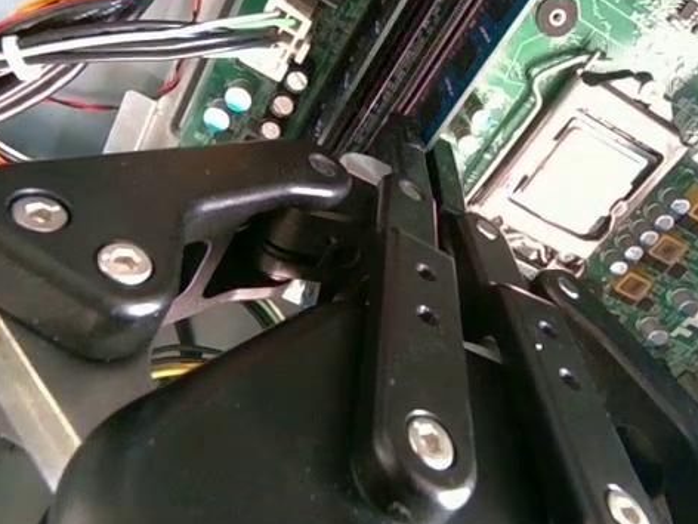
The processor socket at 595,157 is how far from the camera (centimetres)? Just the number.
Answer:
18.4
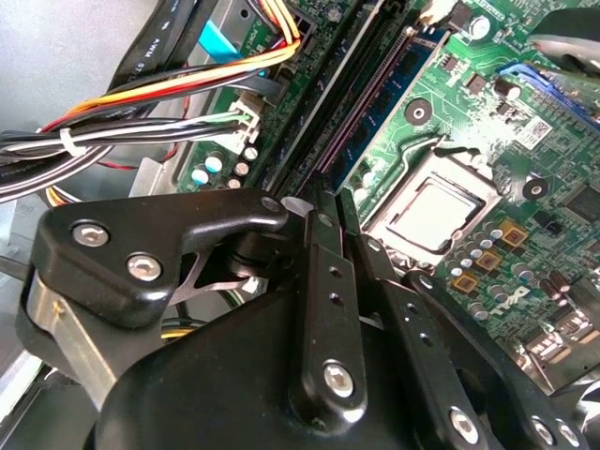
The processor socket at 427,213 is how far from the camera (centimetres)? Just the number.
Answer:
18.5
